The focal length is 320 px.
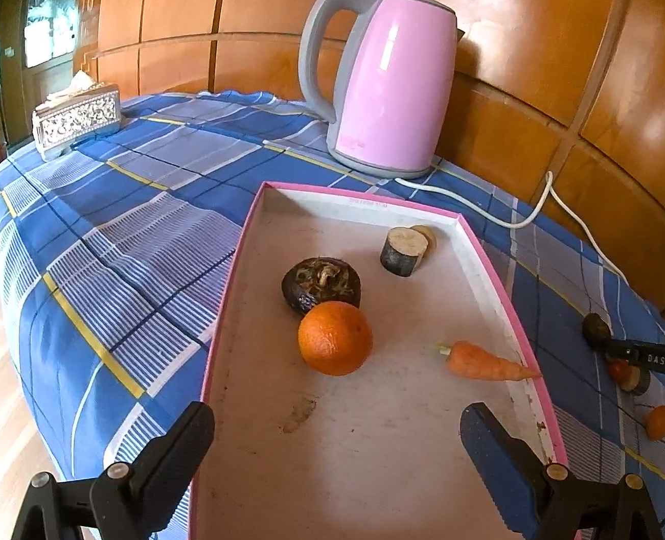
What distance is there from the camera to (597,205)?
38.2 centimetres

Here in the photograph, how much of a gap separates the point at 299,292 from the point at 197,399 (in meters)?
0.084

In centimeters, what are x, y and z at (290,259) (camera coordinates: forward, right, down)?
(23.0, -3.1, -0.8)

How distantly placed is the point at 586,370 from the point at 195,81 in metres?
0.943

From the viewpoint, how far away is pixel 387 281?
0.231 m

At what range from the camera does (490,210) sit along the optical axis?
1.245 feet

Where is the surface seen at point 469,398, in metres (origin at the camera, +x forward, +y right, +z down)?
(0.167, 0.085, 0.076)

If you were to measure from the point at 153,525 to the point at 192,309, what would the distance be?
0.146 metres

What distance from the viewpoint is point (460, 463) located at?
135mm

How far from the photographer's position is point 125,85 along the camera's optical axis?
2.504 feet

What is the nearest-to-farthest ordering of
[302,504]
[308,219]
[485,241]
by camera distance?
[302,504]
[308,219]
[485,241]

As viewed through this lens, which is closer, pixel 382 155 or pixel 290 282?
pixel 290 282

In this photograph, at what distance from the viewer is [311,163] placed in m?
0.369

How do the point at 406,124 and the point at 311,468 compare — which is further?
the point at 406,124

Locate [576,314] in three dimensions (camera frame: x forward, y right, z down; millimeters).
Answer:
(268, 269, 39)

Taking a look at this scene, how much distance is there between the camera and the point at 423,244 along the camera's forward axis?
235 millimetres

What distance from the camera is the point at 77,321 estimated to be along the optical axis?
0.517 ft

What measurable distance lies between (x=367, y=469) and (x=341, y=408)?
35 mm

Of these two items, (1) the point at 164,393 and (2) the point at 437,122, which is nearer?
(1) the point at 164,393

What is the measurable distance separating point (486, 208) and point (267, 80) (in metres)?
0.518

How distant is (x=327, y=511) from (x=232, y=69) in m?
0.797

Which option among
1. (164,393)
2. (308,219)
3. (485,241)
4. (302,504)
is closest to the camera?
(302,504)

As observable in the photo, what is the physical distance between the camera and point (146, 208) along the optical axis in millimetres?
262
